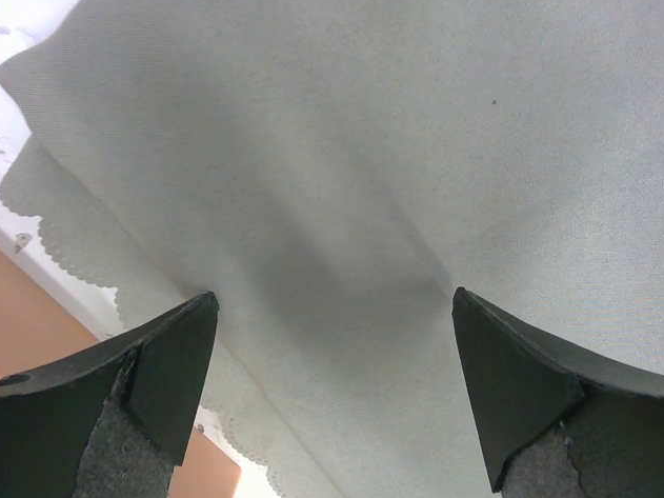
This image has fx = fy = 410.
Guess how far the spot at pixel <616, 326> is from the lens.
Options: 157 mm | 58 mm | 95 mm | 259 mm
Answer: 157 mm
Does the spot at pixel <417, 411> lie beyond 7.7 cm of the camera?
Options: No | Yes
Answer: Yes
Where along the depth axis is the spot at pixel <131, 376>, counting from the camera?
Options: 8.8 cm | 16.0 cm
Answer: 8.8 cm
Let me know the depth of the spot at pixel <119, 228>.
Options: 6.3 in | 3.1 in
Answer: 6.3 in
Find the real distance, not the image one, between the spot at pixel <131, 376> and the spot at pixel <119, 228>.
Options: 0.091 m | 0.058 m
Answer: 0.091 m
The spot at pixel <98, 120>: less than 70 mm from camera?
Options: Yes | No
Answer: No
